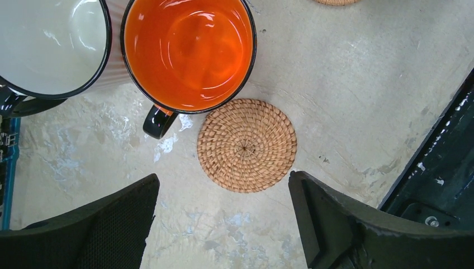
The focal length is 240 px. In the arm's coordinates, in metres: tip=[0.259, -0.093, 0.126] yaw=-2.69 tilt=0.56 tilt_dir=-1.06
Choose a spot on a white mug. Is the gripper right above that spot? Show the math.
White mug: at (43, 61)
Going straight down, the gripper lands at: (236, 133)
Offset right in the image ~ -0.122 m
Offset up in the image ~ 0.068 m
Image right, in the arm's axes = (cos(yaw), sin(yaw)) = (cos(-2.69), sin(-2.69)) = (-0.900, -0.436)
Image up, in the arm's axes = (-sin(yaw), cos(yaw)) = (0.436, -0.900)
Move = offset right * image right + offset up * image up = -0.122 * (-0.900, -0.436) + 0.068 * (0.436, -0.900) = (0.139, -0.008) m
Target = tip + move = (0.259, -0.093) + (0.139, -0.008) = (0.398, -0.101) m
Distance to move = sqrt(0.139**2 + (-0.008)**2) = 0.139 m
Lined up (within 0.02 m)? 0.139 >= 0.02, so no
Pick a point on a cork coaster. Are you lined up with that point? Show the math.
Cork coaster: at (247, 135)
Going straight down, the gripper lands at: (236, 133)
Offset right in the image ~ 0.012 m
Offset up in the image ~ -0.003 m
Image right, in the arm's axes = (cos(yaw), sin(yaw)) = (cos(-2.69), sin(-2.69)) = (-0.900, -0.436)
Image up, in the arm's axes = (-sin(yaw), cos(yaw)) = (0.436, -0.900)
Move = offset right * image right + offset up * image up = 0.012 * (-0.900, -0.436) + (-0.003) * (0.436, -0.900) = (-0.012, -0.003) m
Target = tip + move = (0.259, -0.093) + (-0.012, -0.003) = (0.247, -0.096) m
Distance to move = sqrt((-0.012)**2 + (-0.003)**2) = 0.012 m
Lined up (within 0.02 m)? 0.012 < 0.02, so yes
